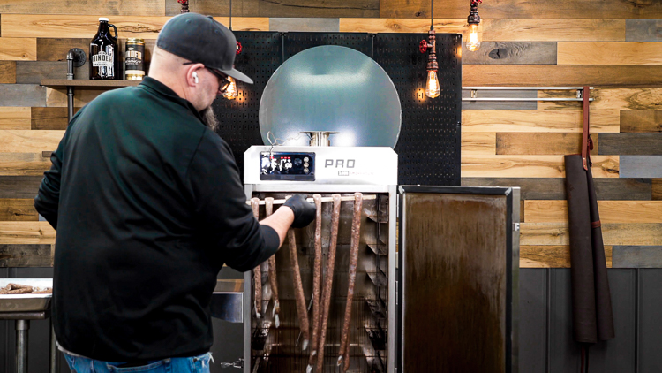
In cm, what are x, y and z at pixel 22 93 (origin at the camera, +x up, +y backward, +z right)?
(61, -287, -203)

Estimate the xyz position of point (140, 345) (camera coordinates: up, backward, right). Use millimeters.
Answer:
(-400, -1104, -481)

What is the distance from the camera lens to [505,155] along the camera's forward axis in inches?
114

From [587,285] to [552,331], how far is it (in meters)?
0.39

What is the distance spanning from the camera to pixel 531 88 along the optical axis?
2.89 m

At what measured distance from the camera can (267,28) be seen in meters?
2.88

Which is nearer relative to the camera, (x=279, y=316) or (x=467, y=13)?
(x=279, y=316)

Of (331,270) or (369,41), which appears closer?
(331,270)

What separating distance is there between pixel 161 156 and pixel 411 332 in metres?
1.45

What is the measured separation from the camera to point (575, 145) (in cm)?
292

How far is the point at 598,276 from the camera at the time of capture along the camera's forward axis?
2744 mm

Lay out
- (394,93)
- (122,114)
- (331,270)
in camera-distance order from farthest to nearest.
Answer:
(394,93) → (331,270) → (122,114)

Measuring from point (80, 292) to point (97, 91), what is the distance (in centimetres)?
219

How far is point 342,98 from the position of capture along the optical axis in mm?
2498

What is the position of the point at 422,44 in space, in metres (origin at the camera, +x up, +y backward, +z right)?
(0.89, -2.73, 0.57)

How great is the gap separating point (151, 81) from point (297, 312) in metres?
1.53

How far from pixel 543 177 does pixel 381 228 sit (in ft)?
4.49

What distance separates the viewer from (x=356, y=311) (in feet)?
7.70

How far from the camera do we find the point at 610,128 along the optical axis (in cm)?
291

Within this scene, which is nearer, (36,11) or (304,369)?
(304,369)

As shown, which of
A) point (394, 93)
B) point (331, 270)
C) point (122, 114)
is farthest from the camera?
point (394, 93)

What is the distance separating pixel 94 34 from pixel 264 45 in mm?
1138

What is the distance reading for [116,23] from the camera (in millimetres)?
2871
